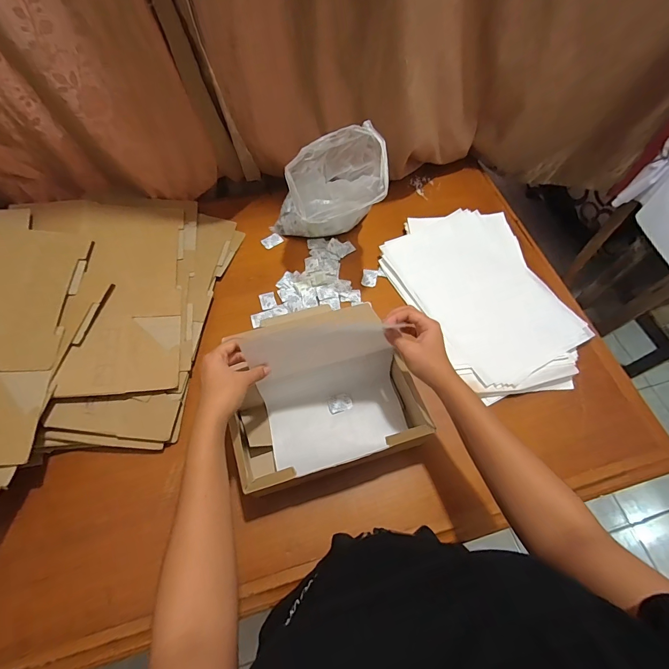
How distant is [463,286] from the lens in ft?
2.312

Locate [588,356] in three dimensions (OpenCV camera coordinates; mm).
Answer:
(456, 40, 639)

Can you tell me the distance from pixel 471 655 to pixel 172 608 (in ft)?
1.003

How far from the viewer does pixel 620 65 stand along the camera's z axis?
0.738 meters

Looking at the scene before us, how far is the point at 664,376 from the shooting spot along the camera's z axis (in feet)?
4.775

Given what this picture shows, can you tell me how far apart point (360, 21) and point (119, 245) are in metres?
0.552

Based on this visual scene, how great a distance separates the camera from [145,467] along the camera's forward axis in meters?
0.548

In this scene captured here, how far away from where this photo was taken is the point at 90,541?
51.1cm

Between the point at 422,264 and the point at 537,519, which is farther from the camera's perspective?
the point at 422,264

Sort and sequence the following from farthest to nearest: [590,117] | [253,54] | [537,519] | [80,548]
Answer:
[590,117]
[253,54]
[80,548]
[537,519]

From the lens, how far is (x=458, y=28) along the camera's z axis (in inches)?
24.45

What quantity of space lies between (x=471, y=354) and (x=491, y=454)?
253 mm

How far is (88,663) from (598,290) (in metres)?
1.879

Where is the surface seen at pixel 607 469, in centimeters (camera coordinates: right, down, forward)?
(43.7, 21.6, 57.2)

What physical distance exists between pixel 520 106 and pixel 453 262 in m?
0.355

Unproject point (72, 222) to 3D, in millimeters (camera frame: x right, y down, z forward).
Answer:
(-495, -211, 675)

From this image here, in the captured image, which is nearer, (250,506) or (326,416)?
(250,506)

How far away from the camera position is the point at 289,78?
62.1 centimetres

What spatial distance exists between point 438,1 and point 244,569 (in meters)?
0.881

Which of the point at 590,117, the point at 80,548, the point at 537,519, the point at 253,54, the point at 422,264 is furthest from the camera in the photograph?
the point at 590,117

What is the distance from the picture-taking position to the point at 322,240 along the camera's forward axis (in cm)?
76.7

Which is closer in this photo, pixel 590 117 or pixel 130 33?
pixel 130 33

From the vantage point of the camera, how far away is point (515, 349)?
64.2 centimetres
